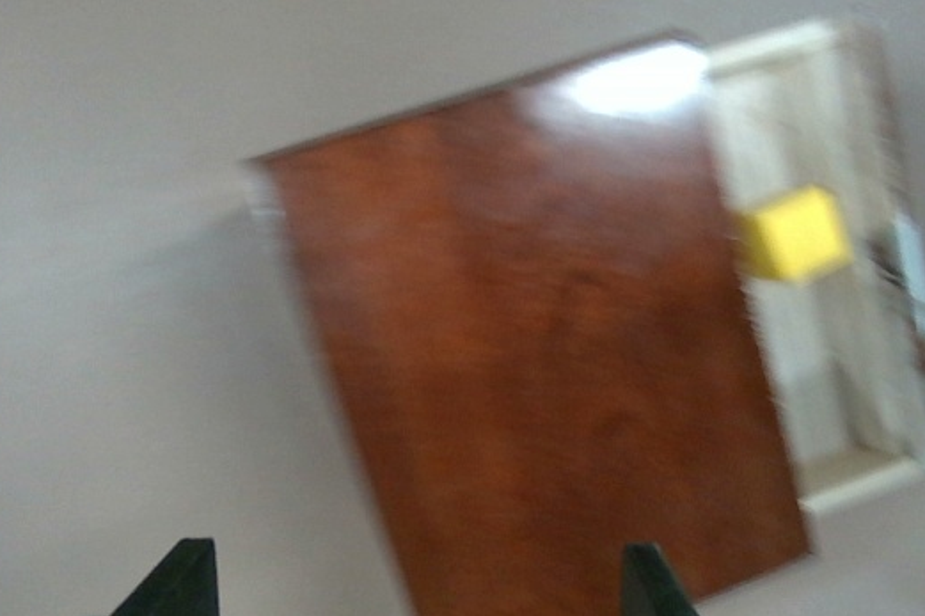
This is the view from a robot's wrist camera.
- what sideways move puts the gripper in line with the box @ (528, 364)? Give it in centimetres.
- Measured sideways from the fingers, the position of the box @ (528, 364) is 4.8 centimetres right.
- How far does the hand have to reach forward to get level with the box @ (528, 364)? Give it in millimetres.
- For the fingertips to be even with the box @ (528, 364), the arm must advance 237 millimetres.
